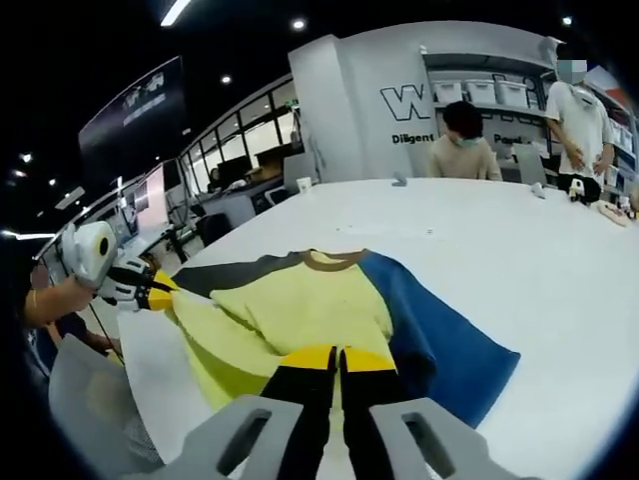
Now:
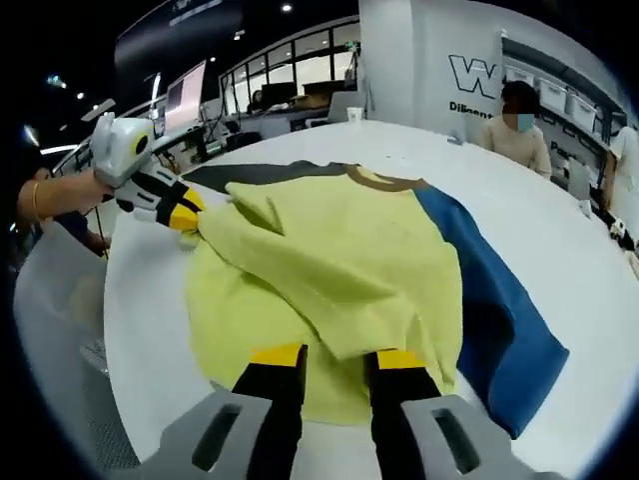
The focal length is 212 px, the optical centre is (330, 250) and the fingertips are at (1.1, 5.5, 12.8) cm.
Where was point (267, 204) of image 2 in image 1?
[245, 309]
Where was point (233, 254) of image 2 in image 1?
[224, 351]
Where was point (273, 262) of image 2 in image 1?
[257, 357]
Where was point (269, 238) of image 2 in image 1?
[250, 337]
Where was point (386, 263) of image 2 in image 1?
[339, 338]
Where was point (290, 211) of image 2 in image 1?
[263, 309]
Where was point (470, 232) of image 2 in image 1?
[408, 288]
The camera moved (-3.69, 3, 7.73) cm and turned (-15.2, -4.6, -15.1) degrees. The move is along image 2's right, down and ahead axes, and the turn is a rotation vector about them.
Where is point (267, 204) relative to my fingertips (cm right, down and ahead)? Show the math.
Match in image 1: (245, 309)
Lens distortion: too large to triangulate
Depth by eye ≈ 24.3 cm
Right of the camera ≈ -7.6 cm
Down from the camera ≈ -5.5 cm
From the fingertips = (right, down, depth) - fingertips = (-7.6, -5.5, 24.3) - (1.1, 5.5, 12.8) = (-8.7, -11.0, 11.5) cm
Would the fingertips close on that exact spot? no
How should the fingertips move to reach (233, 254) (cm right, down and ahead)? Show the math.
Match in image 1: (224, 351)
Lens distortion: too large to triangulate
Depth by eye ≈ 18.7 cm
Right of the camera ≈ -9.2 cm
Down from the camera ≈ 0.4 cm
From the fingertips = (right, down, depth) - fingertips = (-9.2, 0.4, 18.7) - (1.1, 5.5, 12.8) = (-10.3, -5.1, 5.9) cm
Would the fingertips close on that exact spot? no
